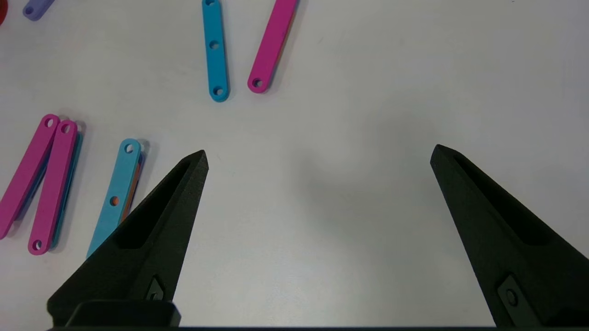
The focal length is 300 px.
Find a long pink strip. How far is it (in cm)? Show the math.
Pixel: (64, 143)
Edges: (37, 254), (70, 120)
Size in pixels = √((70 - 37)² + (254 - 120)²) = 138 px
Real size ≈ 12.9 cm
Depth = focal length · real size / size in pixels = 300 · 12.9 / 138 = 28.0 cm
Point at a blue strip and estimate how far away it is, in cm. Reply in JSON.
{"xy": [215, 48], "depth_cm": 29.7}
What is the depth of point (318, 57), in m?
0.29
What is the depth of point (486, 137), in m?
0.25
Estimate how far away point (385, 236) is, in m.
0.25
